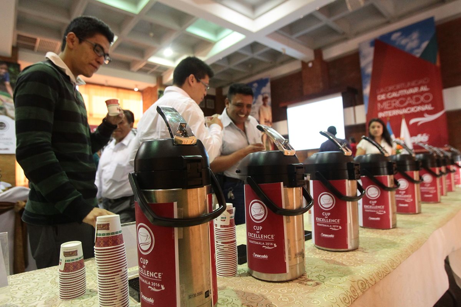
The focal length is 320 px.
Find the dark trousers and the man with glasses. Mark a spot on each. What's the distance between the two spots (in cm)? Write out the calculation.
Dark trousers: pixel (56, 238), depth ≈ 119.9 cm
Man with glasses: pixel (62, 141), depth ≈ 117.7 cm
Difference across the image ≈ 35.9 cm
Depth difference = 119.9 − 117.7 = 2.2 cm
Distance = √(difference across the image² + depth difference²) = √(35.9² + 2.2²) = 36.0 cm
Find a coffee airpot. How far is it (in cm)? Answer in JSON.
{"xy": [275, 210], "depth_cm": 71.5}
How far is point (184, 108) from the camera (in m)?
1.36
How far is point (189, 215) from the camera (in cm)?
58.8
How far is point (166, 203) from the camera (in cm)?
58.5
